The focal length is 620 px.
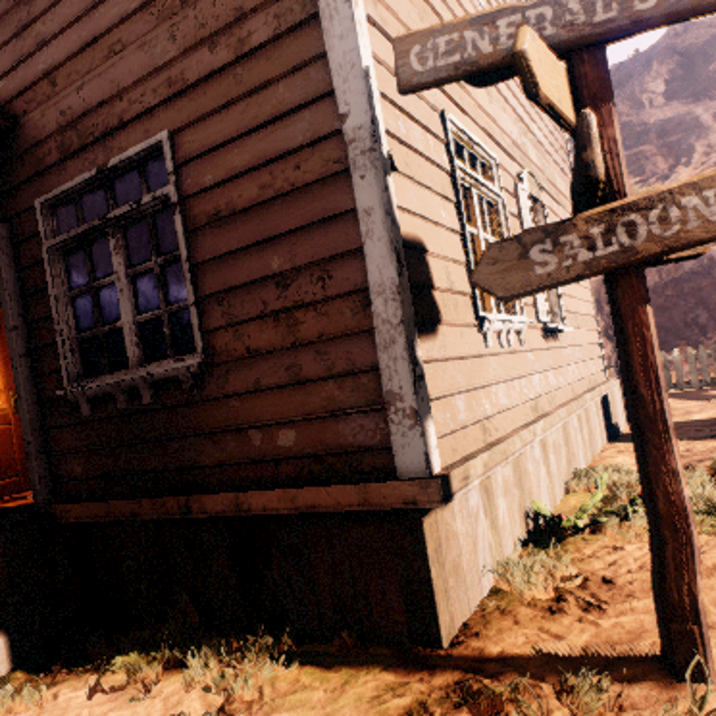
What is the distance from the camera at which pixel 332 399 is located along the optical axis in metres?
3.46

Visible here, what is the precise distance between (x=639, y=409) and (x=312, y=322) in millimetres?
1672

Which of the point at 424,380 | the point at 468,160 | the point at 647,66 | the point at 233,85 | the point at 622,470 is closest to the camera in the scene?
the point at 424,380

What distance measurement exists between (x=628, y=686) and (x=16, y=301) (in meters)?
4.73

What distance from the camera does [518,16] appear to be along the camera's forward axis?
115 inches

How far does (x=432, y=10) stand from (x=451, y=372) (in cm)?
281

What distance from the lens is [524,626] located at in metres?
3.49

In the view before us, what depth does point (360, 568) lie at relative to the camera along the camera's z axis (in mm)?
3536

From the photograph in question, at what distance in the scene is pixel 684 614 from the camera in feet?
9.04

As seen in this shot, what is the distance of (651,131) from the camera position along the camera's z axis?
126ft

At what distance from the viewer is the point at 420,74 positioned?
3.05m

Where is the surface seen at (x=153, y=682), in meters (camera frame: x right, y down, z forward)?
(-1.19, 1.88, 3.32)

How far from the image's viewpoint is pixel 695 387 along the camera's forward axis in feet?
51.1

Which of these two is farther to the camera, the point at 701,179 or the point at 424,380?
the point at 424,380

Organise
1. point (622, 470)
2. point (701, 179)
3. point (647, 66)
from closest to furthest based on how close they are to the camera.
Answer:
point (701, 179), point (622, 470), point (647, 66)

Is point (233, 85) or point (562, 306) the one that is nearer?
point (233, 85)

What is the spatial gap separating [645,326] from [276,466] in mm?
2060

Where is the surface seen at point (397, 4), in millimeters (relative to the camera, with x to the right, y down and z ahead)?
(214, -2178, 4049)

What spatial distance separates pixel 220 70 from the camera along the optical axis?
374 cm

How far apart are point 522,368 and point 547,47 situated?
2996 millimetres

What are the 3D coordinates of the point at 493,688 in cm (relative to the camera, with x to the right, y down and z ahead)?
(55, 139, 257)

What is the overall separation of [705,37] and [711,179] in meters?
48.9

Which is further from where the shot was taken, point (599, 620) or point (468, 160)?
point (468, 160)
